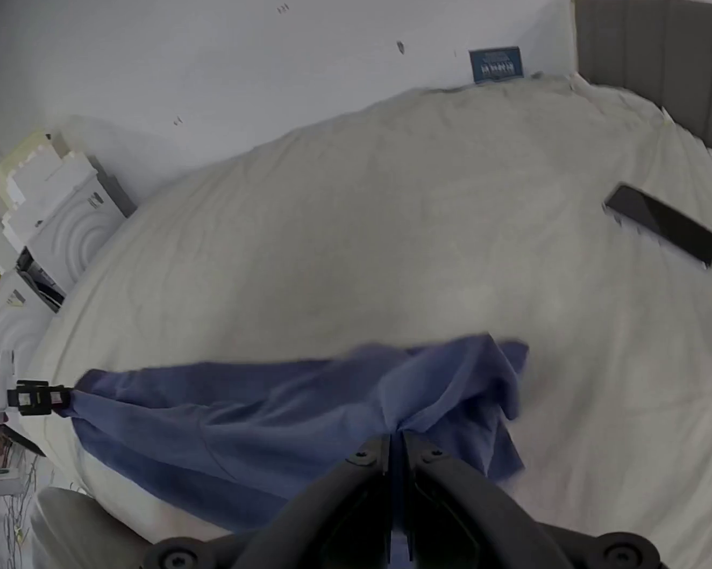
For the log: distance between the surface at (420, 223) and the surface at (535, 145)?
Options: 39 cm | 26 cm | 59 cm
26 cm
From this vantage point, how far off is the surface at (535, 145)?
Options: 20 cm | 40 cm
40 cm
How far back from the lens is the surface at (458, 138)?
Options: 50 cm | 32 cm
50 cm
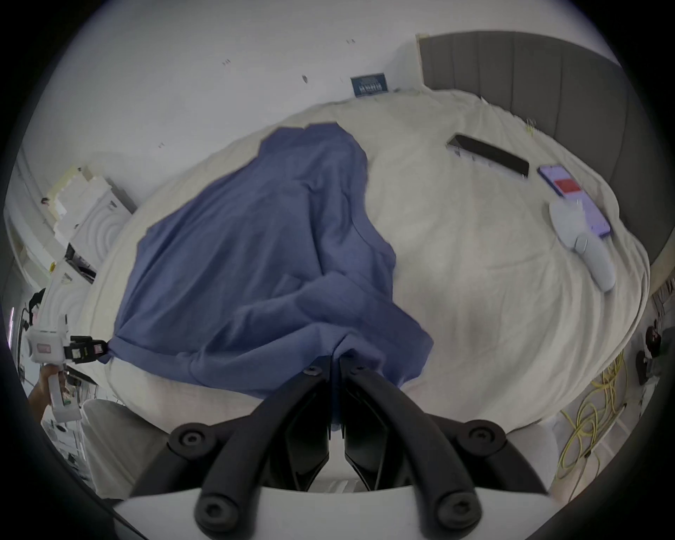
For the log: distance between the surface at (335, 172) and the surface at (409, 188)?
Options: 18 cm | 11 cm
11 cm
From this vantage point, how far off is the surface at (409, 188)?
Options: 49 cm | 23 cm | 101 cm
23 cm
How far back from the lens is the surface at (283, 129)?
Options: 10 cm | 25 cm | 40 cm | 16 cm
40 cm
